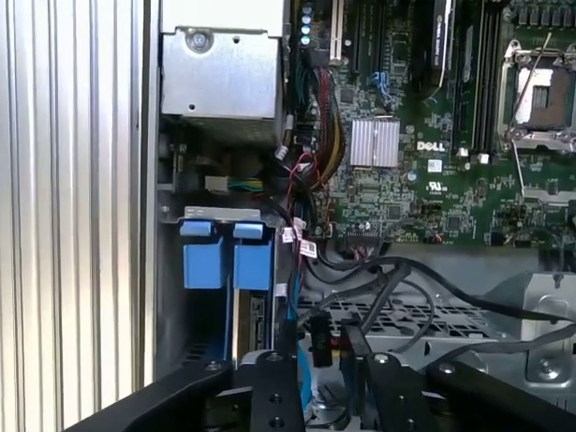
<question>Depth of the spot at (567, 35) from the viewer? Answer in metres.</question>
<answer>0.345 m</answer>
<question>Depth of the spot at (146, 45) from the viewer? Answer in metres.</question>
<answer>0.196 m</answer>
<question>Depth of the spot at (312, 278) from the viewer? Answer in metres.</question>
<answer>0.368 m</answer>
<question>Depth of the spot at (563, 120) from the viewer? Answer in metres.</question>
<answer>0.347 m</answer>
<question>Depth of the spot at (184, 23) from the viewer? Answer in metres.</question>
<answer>0.199 m</answer>
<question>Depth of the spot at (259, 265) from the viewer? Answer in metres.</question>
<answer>0.217 m</answer>
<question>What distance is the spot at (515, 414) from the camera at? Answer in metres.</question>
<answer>0.076 m</answer>
